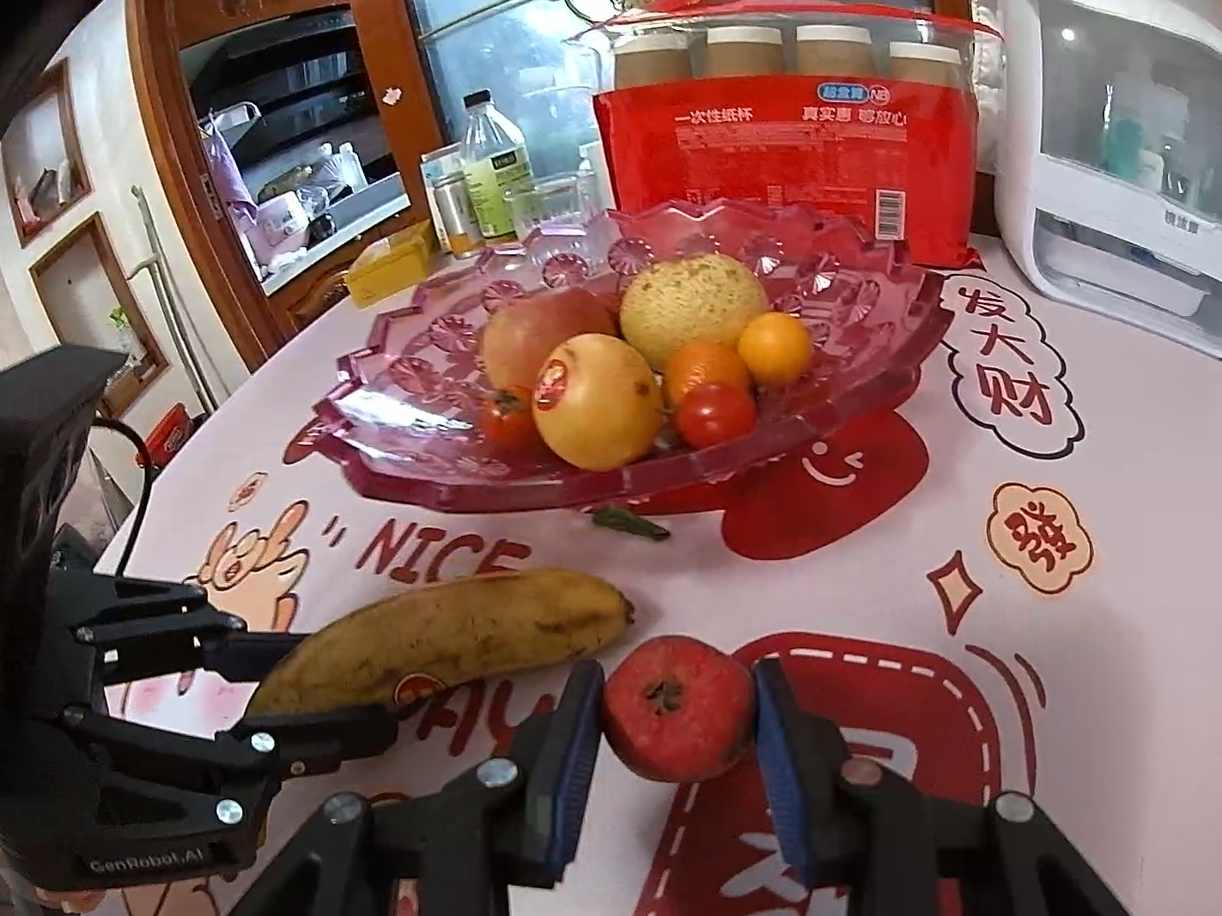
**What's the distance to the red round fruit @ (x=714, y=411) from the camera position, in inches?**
7.2 in

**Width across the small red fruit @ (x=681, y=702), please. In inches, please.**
1.3 in

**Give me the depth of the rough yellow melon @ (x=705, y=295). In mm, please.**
214 mm

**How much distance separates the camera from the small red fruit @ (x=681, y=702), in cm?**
10.5 cm

